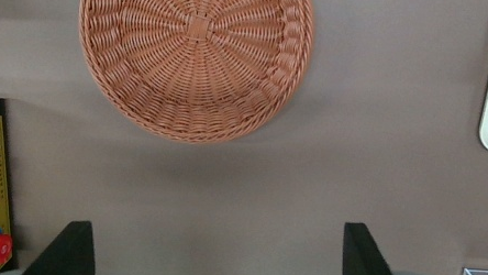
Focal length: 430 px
Should the TCP slide left or right to align with the basket seen at (x=196, y=21)?
A. left
B. right
A
Would the basket seen at (x=196, y=21) remain out ahead of the end effector after it moves 300 mm forward?
A. No
B. Yes
B
How far is the basket seen at (x=196, y=21) from the tool's pointing line, up or down, in the wrist camera image?
A. 78 mm down
B. 78 mm up
B
